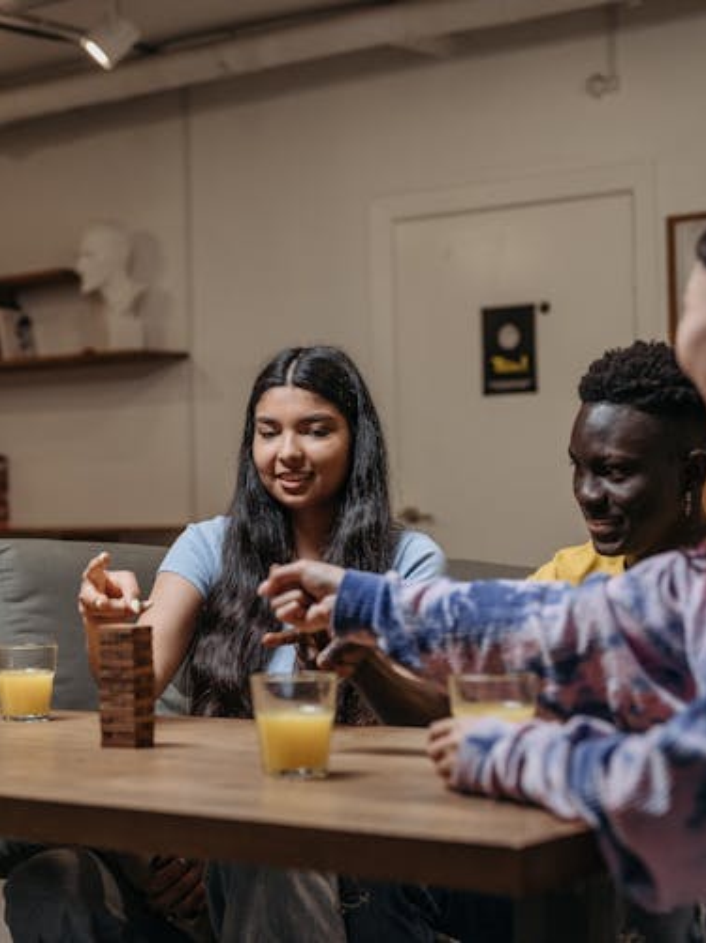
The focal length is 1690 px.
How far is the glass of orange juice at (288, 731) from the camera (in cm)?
171.4
